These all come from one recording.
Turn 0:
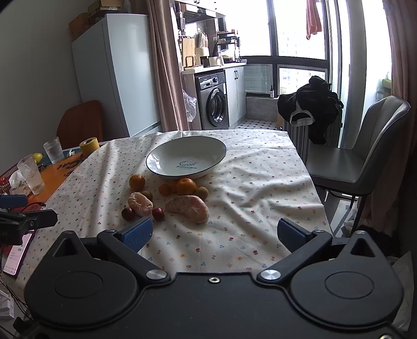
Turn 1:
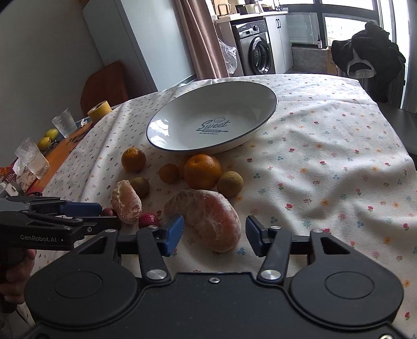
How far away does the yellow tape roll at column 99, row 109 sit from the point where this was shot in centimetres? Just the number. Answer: 53.0
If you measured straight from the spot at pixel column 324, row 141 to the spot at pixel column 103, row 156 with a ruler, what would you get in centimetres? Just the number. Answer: 38.6
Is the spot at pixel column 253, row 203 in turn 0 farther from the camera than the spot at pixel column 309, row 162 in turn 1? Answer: yes
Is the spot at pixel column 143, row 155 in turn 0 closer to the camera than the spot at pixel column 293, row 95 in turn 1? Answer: no
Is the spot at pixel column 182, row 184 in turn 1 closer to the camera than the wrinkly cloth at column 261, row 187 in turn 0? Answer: yes
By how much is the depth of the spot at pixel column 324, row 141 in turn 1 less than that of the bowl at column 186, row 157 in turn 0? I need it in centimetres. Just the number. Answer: 31.5
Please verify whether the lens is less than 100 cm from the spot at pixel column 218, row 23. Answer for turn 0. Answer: no
